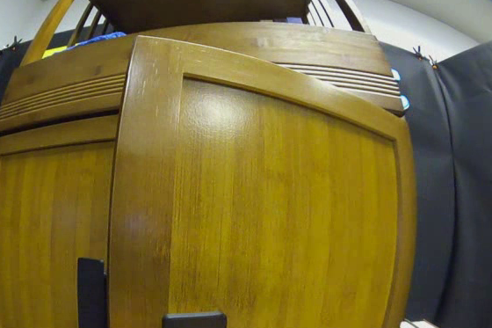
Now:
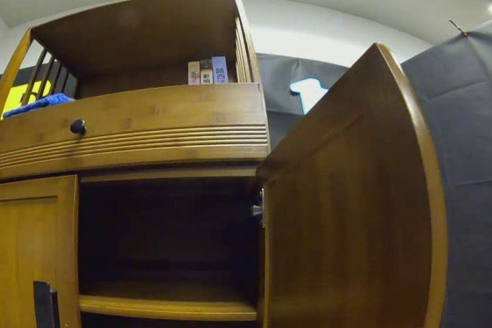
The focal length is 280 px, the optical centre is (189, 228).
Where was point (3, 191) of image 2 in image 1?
[40, 137]
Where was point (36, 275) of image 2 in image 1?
[80, 248]
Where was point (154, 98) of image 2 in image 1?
[254, 30]
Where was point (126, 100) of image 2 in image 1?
[217, 30]
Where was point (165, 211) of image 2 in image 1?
hidden
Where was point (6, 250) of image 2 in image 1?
[39, 215]
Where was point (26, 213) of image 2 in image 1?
[72, 164]
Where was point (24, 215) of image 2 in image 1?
[68, 168]
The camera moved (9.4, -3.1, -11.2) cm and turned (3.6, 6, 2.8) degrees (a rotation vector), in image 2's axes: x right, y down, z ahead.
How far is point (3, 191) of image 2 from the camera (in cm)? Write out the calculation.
Match in image 1: (40, 137)
Lens distortion: too large to triangulate
Depth ~ 41.0 cm
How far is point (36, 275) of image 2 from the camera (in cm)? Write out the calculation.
Match in image 1: (80, 248)
Lens distortion: too large to triangulate
Depth ~ 40.1 cm
